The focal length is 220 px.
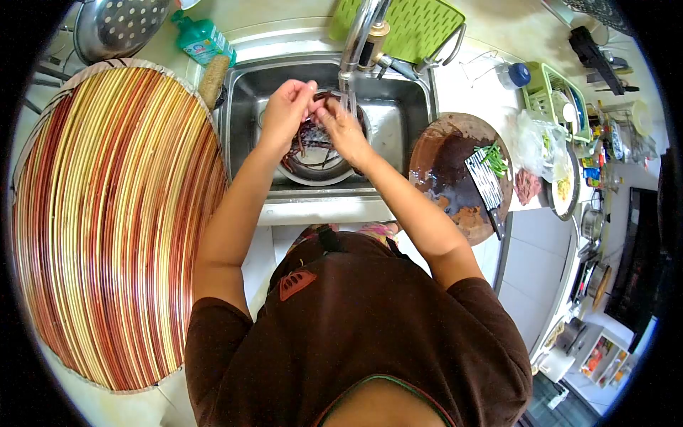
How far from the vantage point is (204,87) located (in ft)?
1.351

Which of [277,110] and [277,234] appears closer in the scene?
[277,110]

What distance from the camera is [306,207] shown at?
1.845 feet

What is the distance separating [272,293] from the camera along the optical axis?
30.9cm

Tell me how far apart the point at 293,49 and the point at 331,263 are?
1.873ft

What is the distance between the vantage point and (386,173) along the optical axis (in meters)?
0.354

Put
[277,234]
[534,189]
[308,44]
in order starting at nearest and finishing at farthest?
1. [308,44]
2. [534,189]
3. [277,234]

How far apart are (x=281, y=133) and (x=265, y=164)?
0.051m

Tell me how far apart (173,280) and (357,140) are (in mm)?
441

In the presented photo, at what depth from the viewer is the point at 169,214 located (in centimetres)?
31.3

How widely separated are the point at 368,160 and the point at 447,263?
8.44 inches

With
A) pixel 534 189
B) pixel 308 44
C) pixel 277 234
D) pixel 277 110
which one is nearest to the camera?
pixel 277 110

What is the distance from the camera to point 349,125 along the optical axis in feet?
1.120

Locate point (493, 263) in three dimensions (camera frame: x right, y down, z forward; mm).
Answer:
(1261, 518, 1454)

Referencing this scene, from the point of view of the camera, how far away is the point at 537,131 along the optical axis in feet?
1.197

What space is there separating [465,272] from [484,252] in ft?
5.012

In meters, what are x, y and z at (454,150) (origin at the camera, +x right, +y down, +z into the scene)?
(0.301, -0.137, 0.522)

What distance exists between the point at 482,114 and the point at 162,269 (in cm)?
99.2

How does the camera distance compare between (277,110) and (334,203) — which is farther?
(334,203)

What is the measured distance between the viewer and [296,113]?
11.86 inches

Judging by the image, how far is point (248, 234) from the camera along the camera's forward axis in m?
0.304

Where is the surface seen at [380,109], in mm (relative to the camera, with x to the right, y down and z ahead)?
(137, -326, 719)
